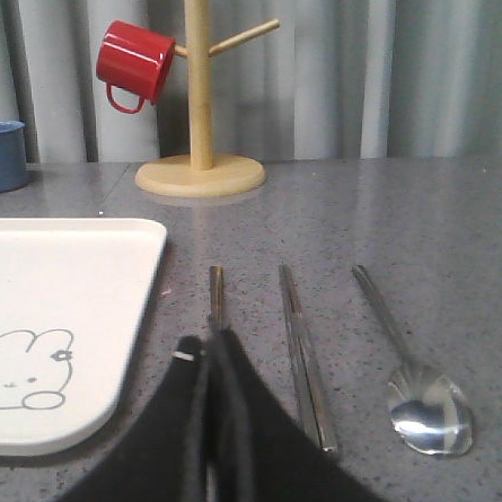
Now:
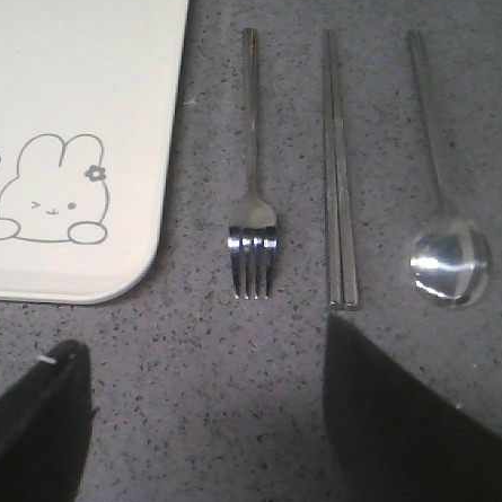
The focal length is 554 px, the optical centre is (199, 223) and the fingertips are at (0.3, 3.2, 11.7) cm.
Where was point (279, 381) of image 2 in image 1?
out of view
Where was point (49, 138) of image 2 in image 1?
[21, 333]
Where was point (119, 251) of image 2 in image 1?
[74, 412]
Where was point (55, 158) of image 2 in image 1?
[24, 346]
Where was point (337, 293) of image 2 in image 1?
[314, 439]
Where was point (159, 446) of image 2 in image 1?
out of view
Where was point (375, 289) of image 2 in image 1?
[355, 442]
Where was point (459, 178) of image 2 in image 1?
[422, 354]
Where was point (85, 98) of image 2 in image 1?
[62, 307]
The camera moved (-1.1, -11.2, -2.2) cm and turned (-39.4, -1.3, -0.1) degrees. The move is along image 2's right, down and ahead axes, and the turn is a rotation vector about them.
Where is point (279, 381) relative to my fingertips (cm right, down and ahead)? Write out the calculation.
Match in image 1: out of view, so can't triangulate
Depth ≈ 24.9 cm
Right of the camera = (x - centre x) · depth / focal length = (279 - 199) · 24.9 / 554 = 3.6 cm
Down from the camera = (y - centre y) · depth / focal length = (381 - 223) · 24.9 / 554 = 7.1 cm
From the fingertips = (right, down, depth) - fingertips = (3.6, 7.1, 24.9) - (0.3, 3.2, 11.7) = (3.3, 3.9, 13.2) cm
Is that point where the fingertips would close? no
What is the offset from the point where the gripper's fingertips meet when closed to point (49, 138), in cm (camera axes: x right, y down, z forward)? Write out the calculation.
Match in image 1: (21, 333)
Lens distortion: small
Corrected for the turn = (21, 333) rotated by (39.4, 1.3, 0.1) degrees = (16, -73)
Parallax in y = -73 - 138 = -211 px
Pixels from centre = -73 - 223 = -296 px
Depth = (focal length · move down - pixels from centre · move ahead) / parallax = (554 · (-11.2) - (-296) · (-2.2)) / (-211) = (-6204.8 - 651.2) / (-211) = -6856 / (-211) = 32.5 cm
Right of the camera = (x - centre x) · depth / focal length = (49 - 199) · 32.5 / 554 = -8.8 cm
Down from the camera = (y - centre y) · depth / focal length = (138 - 223) · 32.5 / 554 = -5.0 cm
From the fingertips = (right, down, depth) - fingertips = (-8.8, -5.0, 32.5) - (0.3, 3.2, 11.7) = (-9.1, -8.2, 20.8) cm
Is that point where the fingertips would close? no
